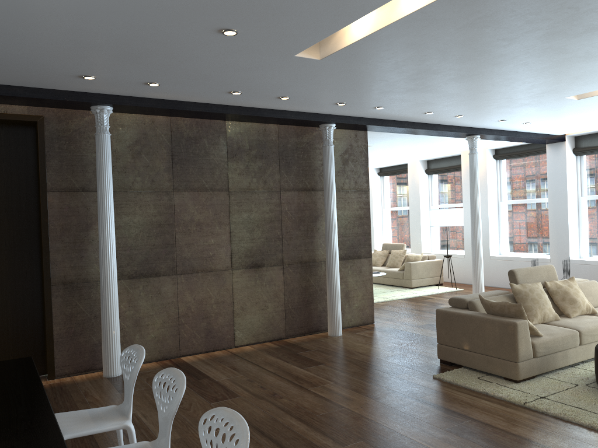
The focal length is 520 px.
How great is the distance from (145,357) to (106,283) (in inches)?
42.5

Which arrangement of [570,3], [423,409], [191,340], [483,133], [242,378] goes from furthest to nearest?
[483,133] > [191,340] > [242,378] > [423,409] > [570,3]

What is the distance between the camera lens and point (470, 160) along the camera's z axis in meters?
8.62

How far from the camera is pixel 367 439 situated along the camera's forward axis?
3726mm

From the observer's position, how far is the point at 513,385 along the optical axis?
4719mm

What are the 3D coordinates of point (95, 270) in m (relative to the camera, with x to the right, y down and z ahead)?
(-2.26, 0.52, 5.75)

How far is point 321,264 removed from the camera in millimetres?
7311

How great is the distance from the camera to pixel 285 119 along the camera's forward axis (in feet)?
21.6

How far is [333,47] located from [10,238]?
12.9ft

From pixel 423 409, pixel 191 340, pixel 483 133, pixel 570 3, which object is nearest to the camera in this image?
pixel 570 3

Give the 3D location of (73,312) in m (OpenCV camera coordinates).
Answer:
(-2.44, 0.97, 5.62)

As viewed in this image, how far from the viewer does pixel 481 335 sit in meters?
5.07

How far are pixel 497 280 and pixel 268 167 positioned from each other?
657 cm

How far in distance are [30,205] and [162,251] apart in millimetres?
1499

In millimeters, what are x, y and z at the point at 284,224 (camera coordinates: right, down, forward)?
(-194, 12, 7009)

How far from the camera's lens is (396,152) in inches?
443

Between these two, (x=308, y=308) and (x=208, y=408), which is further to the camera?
(x=308, y=308)

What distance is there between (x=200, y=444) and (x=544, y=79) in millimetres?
4899

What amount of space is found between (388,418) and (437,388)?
88 centimetres

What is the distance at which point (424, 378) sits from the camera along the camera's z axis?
5063mm

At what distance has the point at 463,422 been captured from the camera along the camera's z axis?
396 centimetres

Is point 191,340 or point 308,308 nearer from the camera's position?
point 191,340

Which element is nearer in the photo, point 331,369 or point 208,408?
point 208,408
